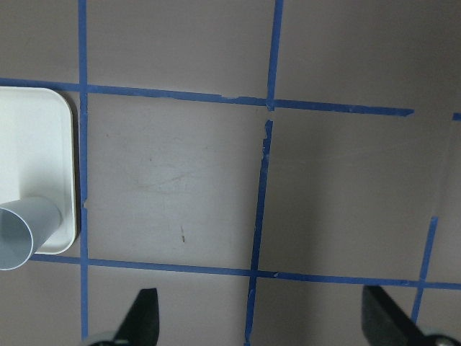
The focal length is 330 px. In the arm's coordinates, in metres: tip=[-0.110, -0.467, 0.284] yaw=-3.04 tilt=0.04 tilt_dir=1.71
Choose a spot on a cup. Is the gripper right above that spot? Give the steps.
Cup: pixel (29, 219)
Going straight down, the gripper lands at: (242, 183)
Error right in the picture: about -0.244 m
Error up in the picture: about -0.023 m
Picture right, in the arm's axes = (cos(yaw), sin(yaw)) = (cos(-3.04), sin(-3.04)) = (-0.995, -0.101)
Picture up, in the arm's axes = (-sin(yaw), cos(yaw)) = (0.101, -0.995)
Move = error right * picture right + error up * picture up = -0.244 * (-0.995, -0.101) + (-0.023) * (0.101, -0.995) = (0.240, 0.048) m
New position = tip + move = (-0.110, -0.467) + (0.240, 0.048) = (0.130, -0.419) m
Distance to move = sqrt(0.240^2 + 0.048^2) = 0.245 m
Lined up (within 0.02 m)? 0.245 >= 0.02, so no
